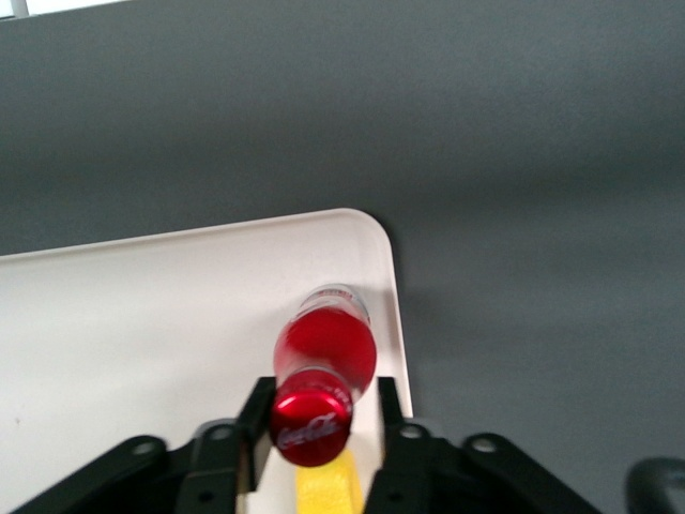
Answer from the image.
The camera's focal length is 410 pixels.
Judging by eye, the bottle @ (323, 354) is 16 centimetres from the camera.
The Euclidean distance from pixel (521, 29) to the bottle @ (323, 354) measures 29 centimetres.
The z-distance from the camera to pixel (19, 268) is 31 centimetres.
The distance between the lens and pixel (484, 275) is 31 centimetres.
In camera coordinates, pixel (470, 351) has a depth of 31 centimetres.
The estimated distance from pixel (446, 397) to pixel (232, 77) is 29 centimetres.
From where the picture was taken, pixel (361, 281) is about 31 centimetres away.
